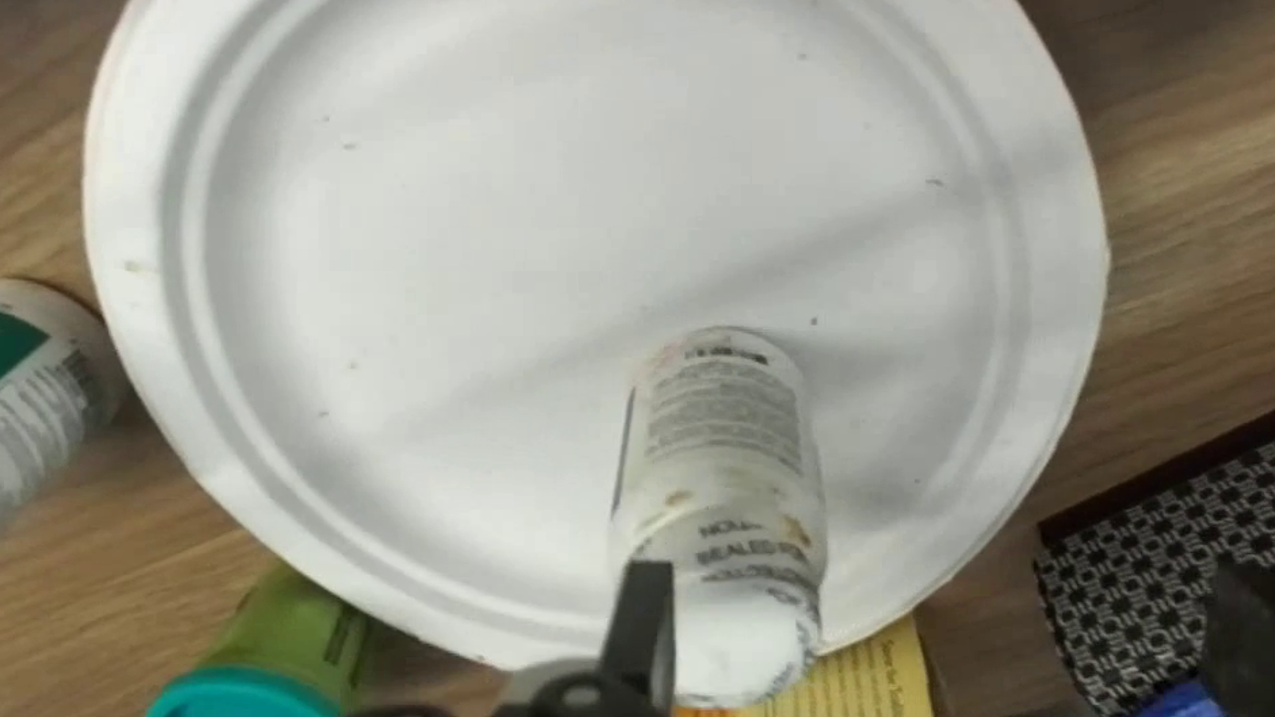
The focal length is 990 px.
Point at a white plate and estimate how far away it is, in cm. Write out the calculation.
Pixel: (495, 171)
Edge pixels: (114, 338), (1096, 338)
Size in pixels = 1096 - 114 = 982 px
Real size ≈ 22.0 cm
Depth = focal length · real size / size in pixels = 990 · 22.0 / 982 = 22.2 cm
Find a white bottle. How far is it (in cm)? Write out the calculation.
Pixel: (724, 508)
Edge pixels: (610, 522), (826, 513)
Size in pixels = √((826 - 610)² + (522 - 513)²) = 216 px
Real size ≈ 4.3 cm
Depth = focal length · real size / size in pixels = 990 · 4.3 / 216 = 19.7 cm
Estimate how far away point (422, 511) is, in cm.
26.6
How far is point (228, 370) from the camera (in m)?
0.228
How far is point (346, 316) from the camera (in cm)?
23.6
